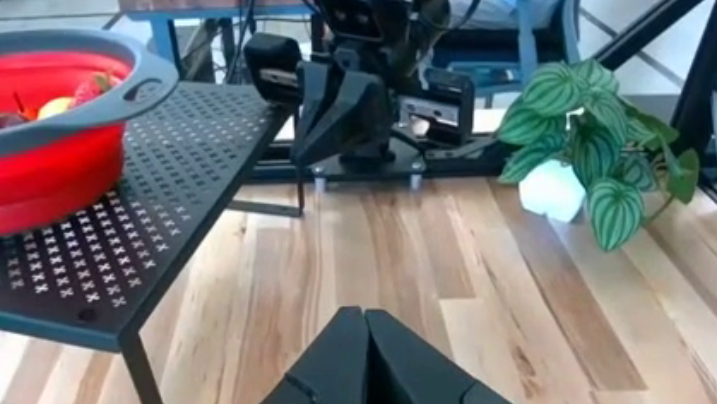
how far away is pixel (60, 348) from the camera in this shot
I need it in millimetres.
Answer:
426 millimetres
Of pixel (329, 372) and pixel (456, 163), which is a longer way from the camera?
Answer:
pixel (456, 163)
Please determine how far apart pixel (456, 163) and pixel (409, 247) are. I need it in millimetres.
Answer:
158 millimetres
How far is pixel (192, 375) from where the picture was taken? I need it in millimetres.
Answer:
406 millimetres
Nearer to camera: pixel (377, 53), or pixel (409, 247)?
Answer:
pixel (377, 53)
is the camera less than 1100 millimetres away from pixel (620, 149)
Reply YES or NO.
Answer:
YES
